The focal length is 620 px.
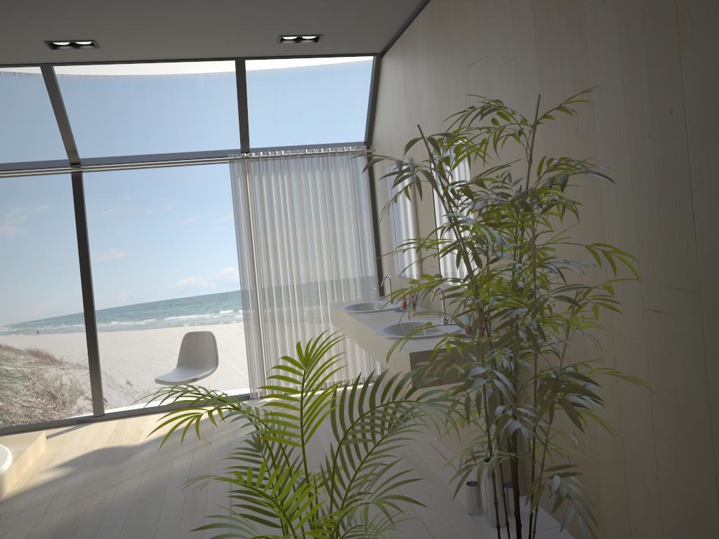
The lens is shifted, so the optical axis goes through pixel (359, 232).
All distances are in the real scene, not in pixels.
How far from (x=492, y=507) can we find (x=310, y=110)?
13558 mm

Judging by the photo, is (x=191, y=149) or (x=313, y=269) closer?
(x=313, y=269)

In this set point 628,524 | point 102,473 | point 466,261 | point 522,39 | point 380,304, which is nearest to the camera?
point 466,261

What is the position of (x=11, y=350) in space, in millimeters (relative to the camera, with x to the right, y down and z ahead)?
(-7589, 2582, 13557)

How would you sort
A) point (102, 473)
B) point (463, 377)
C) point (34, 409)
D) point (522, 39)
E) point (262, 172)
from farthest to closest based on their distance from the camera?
1. point (34, 409)
2. point (262, 172)
3. point (102, 473)
4. point (522, 39)
5. point (463, 377)

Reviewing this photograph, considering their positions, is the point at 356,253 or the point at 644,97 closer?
the point at 644,97

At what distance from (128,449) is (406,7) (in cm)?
351

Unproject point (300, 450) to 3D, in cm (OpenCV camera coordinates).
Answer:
(-38, 140, 398)

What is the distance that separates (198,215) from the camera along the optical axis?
15.2 m

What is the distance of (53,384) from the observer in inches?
551

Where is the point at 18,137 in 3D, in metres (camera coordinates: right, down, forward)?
(-7.59, -2.10, 13.83)

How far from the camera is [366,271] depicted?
545 centimetres

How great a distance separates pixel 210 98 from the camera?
50.3 feet

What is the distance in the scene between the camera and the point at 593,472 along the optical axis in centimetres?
245

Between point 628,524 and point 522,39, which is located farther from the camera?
point 522,39

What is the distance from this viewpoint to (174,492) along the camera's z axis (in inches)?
137

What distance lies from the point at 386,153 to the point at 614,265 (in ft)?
11.6

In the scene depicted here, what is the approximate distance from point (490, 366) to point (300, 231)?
139 inches

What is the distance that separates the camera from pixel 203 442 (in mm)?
4310

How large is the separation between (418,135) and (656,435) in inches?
103

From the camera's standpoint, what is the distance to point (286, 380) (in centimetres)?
154

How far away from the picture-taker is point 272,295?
526 cm

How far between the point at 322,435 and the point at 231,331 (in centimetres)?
1155
